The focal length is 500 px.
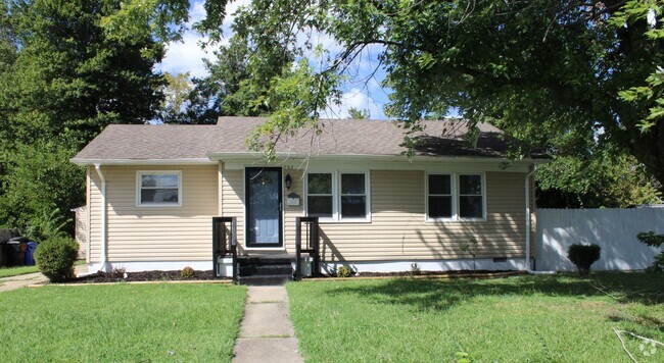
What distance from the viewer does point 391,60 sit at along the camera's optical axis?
9469 mm

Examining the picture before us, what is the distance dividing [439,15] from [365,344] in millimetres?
5537

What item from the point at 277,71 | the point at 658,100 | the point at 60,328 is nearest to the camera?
the point at 658,100

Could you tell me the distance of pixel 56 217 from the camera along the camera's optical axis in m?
17.2

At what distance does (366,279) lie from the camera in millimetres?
11258

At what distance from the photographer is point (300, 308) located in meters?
7.82

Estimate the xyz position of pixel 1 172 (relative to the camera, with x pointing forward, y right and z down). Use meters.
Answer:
(25.36, -16.90, -0.44)

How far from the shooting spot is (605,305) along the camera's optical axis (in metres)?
7.97

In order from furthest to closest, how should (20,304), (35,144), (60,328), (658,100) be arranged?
(35,144) > (20,304) > (60,328) > (658,100)

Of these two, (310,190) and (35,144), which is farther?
(35,144)

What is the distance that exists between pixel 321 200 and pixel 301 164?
4.43 feet

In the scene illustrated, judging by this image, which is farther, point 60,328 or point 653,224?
point 653,224

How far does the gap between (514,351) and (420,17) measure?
17.1 ft

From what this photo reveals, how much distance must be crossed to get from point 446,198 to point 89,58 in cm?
1913

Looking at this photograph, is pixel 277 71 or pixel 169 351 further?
pixel 277 71

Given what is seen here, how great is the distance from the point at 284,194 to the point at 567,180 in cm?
997

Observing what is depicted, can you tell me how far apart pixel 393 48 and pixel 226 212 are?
5526 millimetres

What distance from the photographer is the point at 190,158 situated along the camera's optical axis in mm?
12125

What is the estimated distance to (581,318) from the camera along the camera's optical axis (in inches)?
271

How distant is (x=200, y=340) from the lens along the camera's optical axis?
19.3ft

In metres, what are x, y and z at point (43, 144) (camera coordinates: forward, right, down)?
(20.20, -11.75, -1.52)

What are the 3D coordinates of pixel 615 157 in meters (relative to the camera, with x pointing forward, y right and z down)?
(9.40, 5.37, -0.45)

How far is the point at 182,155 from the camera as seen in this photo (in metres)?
12.3
